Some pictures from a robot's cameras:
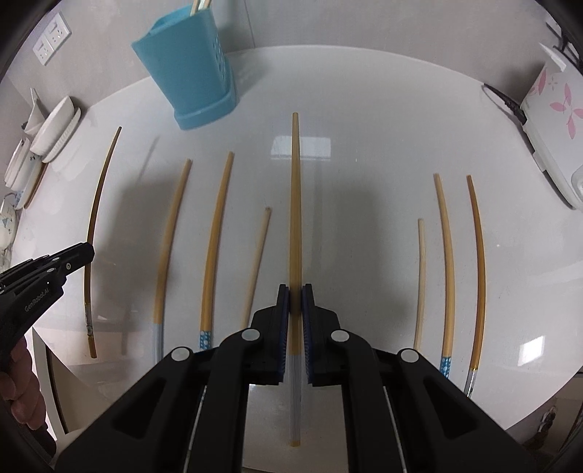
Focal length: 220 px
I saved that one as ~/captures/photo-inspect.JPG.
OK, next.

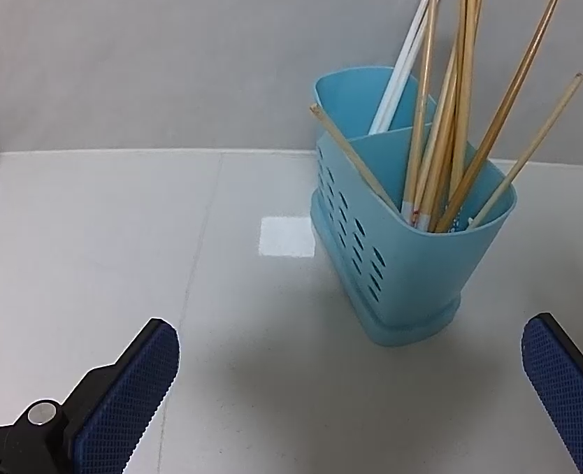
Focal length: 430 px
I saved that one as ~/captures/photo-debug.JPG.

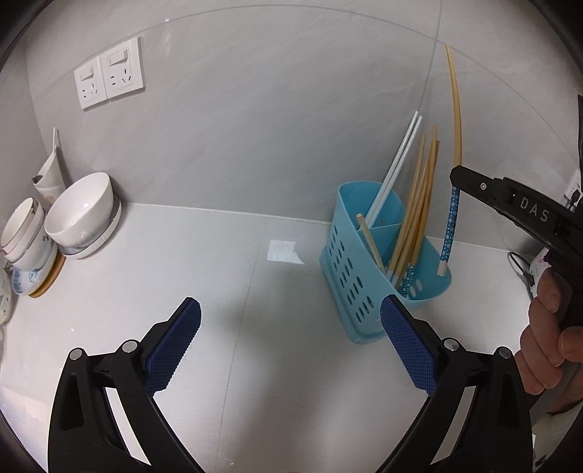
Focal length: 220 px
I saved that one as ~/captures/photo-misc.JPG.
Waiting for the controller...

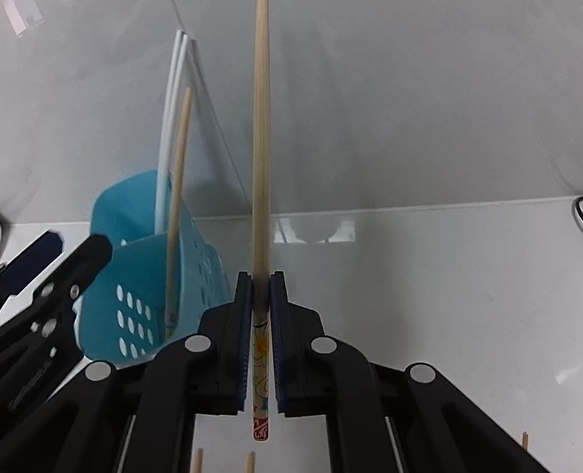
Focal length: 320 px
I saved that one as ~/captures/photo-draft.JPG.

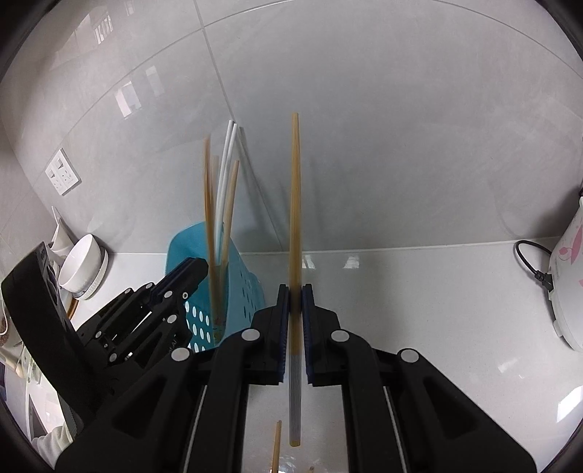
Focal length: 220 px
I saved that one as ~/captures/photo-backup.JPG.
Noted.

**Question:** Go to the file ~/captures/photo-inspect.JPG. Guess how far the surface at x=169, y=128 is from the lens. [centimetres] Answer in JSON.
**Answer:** {"result_cm": 22.4}

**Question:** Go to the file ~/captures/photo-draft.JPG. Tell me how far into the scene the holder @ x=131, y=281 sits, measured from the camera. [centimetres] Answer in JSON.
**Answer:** {"result_cm": 23.5}

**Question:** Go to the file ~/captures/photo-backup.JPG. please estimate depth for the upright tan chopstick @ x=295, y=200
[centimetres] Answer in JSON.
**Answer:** {"result_cm": 13.7}

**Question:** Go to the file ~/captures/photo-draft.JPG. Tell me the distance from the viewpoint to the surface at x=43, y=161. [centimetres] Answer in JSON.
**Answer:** {"result_cm": 29.8}

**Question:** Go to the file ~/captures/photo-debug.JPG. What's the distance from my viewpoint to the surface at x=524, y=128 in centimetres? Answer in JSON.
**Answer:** {"result_cm": 38.2}

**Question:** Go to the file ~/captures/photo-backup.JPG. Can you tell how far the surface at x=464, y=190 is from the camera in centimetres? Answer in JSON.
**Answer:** {"result_cm": 21.7}

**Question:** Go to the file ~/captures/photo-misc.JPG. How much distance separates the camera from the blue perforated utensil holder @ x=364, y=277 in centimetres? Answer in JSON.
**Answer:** {"result_cm": 20.7}

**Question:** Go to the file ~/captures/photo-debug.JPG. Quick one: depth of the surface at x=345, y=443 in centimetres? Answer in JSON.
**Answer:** {"result_cm": 26.3}

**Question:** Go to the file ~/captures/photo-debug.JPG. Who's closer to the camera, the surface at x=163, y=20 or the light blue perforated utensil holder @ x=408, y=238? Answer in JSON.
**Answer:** {"result": "light blue perforated utensil holder @ x=408, y=238"}

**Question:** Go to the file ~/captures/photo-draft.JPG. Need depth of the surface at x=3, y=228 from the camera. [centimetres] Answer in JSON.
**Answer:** {"result_cm": 43.6}

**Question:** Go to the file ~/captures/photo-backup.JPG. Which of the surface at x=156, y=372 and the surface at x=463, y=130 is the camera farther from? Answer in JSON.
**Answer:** {"result": "surface at x=463, y=130"}

